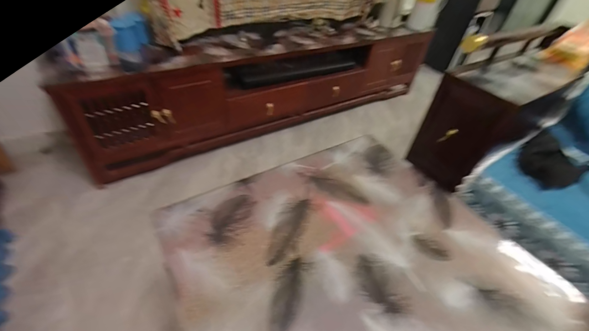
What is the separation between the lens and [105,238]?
41.24 inches

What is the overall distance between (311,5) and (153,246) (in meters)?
1.51

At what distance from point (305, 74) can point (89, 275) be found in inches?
51.48

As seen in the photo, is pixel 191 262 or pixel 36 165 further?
pixel 36 165

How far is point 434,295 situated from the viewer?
54.7cm

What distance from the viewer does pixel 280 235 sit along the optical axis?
60.7 cm

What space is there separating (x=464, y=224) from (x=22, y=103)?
4.311 ft

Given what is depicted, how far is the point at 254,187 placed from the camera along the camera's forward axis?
2.290 feet

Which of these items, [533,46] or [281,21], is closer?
[533,46]

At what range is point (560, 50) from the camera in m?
1.10

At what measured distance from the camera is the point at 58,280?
0.93 meters

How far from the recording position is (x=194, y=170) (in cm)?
137.3

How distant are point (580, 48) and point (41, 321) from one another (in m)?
2.09

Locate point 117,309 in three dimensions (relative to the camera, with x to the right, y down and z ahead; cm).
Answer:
(-57.7, 46.9, 90.4)

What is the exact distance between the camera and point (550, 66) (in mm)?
1091

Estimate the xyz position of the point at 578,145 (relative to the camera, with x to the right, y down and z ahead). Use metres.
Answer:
(1.086, -0.078, 1.061)

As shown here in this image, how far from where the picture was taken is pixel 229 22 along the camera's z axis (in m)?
1.32

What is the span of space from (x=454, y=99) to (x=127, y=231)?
1280mm

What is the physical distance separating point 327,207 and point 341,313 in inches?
9.70

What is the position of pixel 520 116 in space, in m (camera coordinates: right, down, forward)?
(0.933, -0.202, 1.145)

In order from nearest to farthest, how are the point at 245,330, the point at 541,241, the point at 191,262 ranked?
1. the point at 245,330
2. the point at 191,262
3. the point at 541,241

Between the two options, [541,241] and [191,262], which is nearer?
[191,262]

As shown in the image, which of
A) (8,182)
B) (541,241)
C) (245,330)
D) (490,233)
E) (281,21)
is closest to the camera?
(245,330)
